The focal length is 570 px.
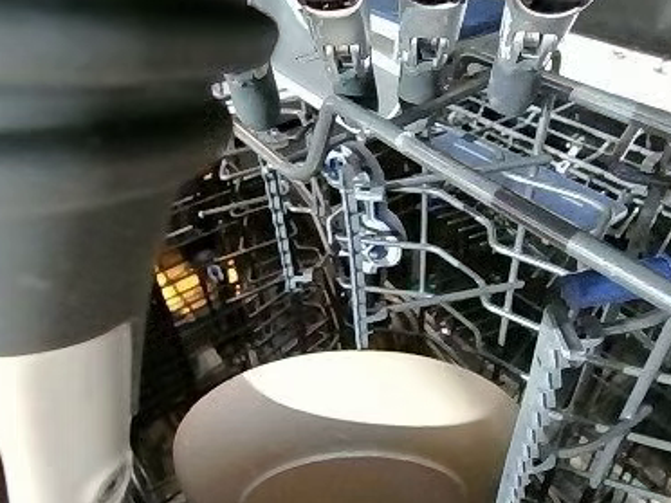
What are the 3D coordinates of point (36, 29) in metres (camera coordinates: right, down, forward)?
(-0.022, -0.016, 0.044)

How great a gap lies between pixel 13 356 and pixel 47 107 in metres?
0.027

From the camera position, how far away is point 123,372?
69 millimetres

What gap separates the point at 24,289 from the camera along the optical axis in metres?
0.054

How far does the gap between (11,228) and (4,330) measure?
0.012 metres

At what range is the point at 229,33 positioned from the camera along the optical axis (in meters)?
0.058

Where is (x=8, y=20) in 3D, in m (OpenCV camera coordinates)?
(-0.024, -0.017, 0.043)

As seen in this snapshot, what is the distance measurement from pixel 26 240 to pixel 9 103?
0.012 metres

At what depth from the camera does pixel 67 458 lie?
0.070 meters

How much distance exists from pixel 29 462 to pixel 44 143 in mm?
41

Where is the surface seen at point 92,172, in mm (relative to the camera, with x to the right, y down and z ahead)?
(-21, -7, 50)

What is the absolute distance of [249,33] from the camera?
0.199 ft

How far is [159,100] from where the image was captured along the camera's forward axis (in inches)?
2.11

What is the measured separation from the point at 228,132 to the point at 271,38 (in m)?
0.011

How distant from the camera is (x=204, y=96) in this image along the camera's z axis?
0.199 ft

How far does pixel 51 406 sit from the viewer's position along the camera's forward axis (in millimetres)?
64

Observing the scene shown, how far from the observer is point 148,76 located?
51 mm
